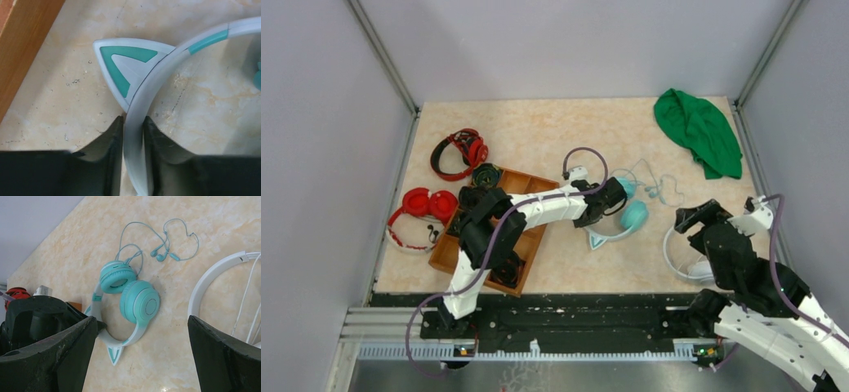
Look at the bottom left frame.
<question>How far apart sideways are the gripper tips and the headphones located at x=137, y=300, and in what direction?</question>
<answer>0.5 in left to line up with the headphones located at x=137, y=300.</answer>
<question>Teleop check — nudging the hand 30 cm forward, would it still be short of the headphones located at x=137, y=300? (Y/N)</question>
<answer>N</answer>
